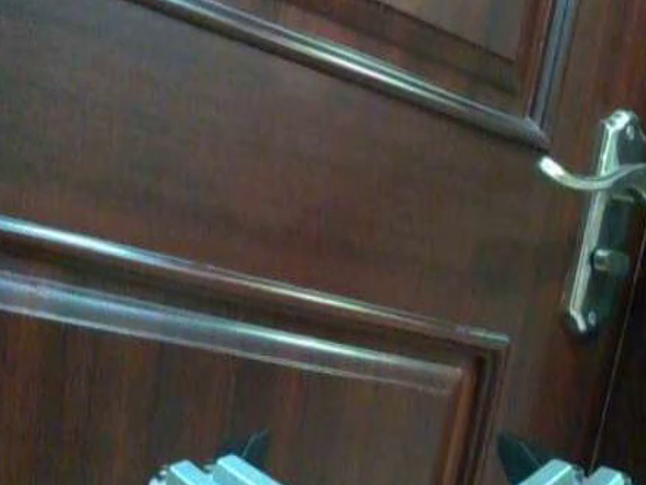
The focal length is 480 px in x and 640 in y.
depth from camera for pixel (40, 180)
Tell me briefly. Roughly 32.4 cm from the viewpoint.
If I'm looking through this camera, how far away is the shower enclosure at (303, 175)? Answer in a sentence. I can't find the shower enclosure in this picture.
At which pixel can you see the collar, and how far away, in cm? I can't spot any collar.
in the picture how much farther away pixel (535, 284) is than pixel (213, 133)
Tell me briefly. Something like 5.5 cm.
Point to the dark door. (222, 219)
